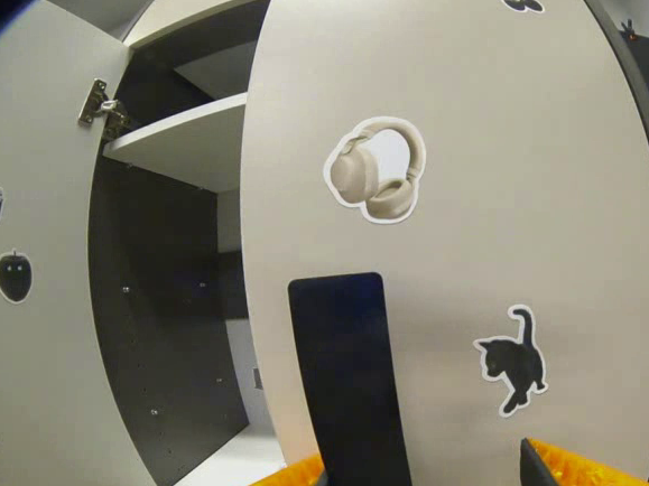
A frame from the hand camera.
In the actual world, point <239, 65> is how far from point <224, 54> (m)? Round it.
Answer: I get 0.04 metres.
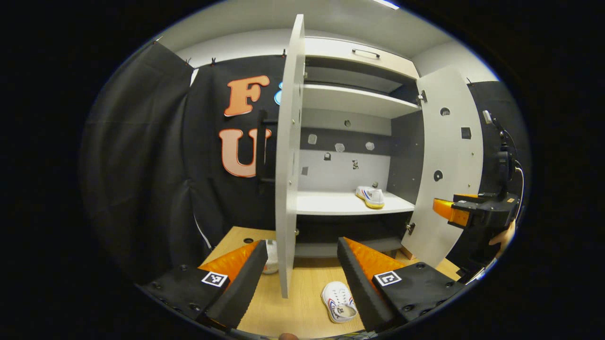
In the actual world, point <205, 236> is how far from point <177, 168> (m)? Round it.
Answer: I get 0.63 metres.
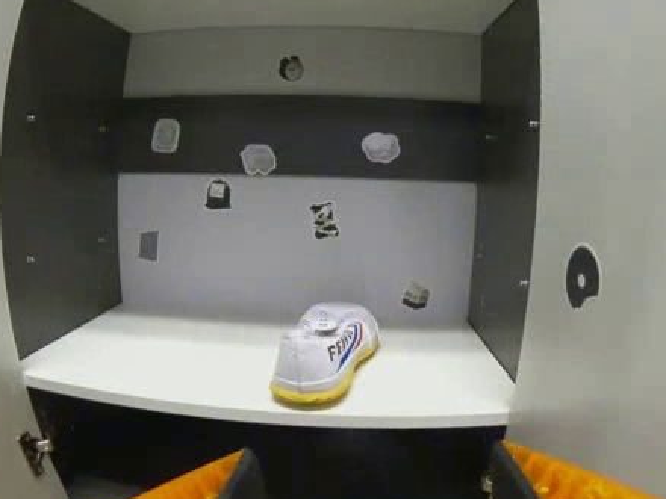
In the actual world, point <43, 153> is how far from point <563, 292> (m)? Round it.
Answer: I get 0.51 metres.
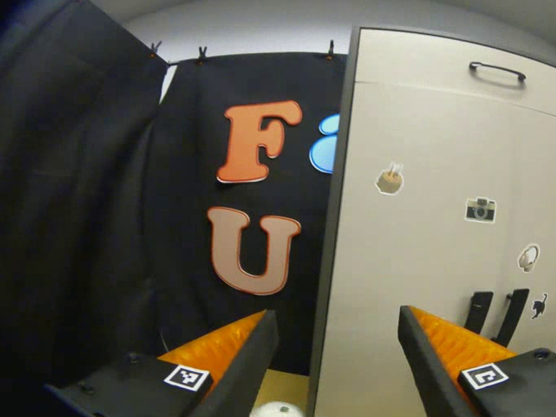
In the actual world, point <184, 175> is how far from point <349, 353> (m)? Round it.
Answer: I get 0.85 metres.
